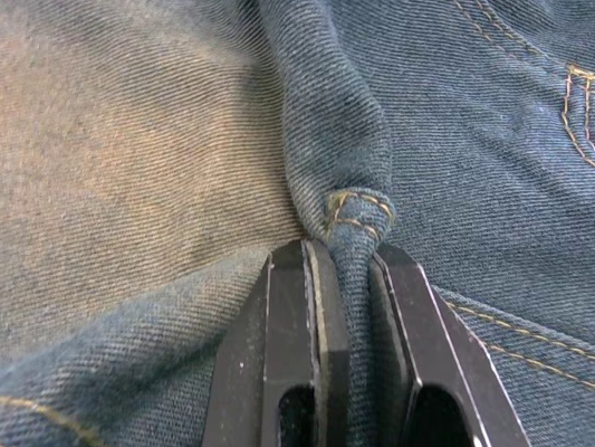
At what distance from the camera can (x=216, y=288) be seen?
3.29 inches

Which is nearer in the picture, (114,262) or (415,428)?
(415,428)

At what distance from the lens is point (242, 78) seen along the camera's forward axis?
11.7 centimetres

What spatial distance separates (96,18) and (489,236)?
0.12 meters

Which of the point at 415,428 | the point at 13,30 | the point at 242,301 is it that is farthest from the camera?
the point at 13,30

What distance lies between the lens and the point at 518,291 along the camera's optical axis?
0.10m

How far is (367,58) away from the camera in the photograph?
12.2 centimetres

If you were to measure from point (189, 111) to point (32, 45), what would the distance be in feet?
0.15

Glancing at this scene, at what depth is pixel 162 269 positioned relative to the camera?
9.8cm

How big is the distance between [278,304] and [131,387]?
0.092 ft

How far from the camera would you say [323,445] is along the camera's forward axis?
0.06 m

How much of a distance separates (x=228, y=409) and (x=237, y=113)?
7.7 cm

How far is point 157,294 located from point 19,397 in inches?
1.13

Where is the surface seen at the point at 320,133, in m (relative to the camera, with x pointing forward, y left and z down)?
(0.099, -0.005, -0.020)

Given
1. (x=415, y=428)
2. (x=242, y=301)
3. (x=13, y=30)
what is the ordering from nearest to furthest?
(x=415, y=428) < (x=242, y=301) < (x=13, y=30)

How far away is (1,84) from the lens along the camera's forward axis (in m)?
0.11

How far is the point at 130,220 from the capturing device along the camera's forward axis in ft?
0.33

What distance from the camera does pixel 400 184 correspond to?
110mm

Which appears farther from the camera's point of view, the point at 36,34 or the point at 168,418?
the point at 36,34

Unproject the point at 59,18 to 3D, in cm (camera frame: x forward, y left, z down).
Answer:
(12.0, 6.5, -5.6)

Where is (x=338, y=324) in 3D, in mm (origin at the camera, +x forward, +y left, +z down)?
(67, -6, 15)

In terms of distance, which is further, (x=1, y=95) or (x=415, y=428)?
(x=1, y=95)

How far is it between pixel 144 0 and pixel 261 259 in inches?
3.37
